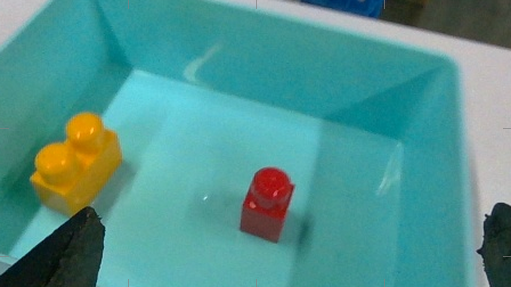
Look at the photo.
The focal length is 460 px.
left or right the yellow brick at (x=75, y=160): left
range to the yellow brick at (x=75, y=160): 31 cm
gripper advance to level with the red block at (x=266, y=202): 16 cm
